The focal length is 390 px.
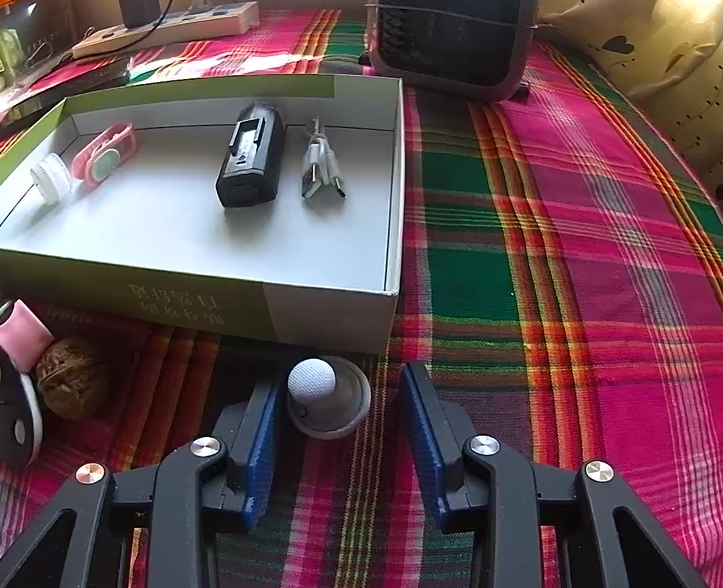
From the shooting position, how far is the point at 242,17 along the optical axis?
34.3 cm

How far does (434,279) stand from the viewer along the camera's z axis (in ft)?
0.52

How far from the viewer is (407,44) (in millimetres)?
229

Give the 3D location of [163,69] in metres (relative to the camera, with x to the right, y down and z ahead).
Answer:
(-0.183, -0.209, 0.289)

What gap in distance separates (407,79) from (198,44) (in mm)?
254

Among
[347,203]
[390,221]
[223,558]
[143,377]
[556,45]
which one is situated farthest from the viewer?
[556,45]

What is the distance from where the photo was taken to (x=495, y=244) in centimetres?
17.0

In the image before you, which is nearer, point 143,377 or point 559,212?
point 143,377

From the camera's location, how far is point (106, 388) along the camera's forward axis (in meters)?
0.11

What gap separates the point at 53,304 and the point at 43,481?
8.2cm

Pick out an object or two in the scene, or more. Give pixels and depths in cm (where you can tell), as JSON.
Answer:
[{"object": "ball", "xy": [312, 379], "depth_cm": 9.7}, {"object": "small fan", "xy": [454, 8], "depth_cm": 19.9}, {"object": "cable", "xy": [320, 162]}, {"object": "green-and-white box", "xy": [214, 292], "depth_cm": 11.3}, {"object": "white cap", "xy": [49, 179], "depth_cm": 16.1}]

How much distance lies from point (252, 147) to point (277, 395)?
0.12m

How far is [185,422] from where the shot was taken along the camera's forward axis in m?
0.12

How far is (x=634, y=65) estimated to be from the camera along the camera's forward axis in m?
0.37

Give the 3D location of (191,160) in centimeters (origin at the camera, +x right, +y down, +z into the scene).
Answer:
(-9.6, -7.5, 19.8)

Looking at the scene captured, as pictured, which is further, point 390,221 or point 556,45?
point 556,45

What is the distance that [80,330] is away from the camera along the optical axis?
13.4 centimetres

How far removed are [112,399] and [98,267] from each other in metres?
0.05
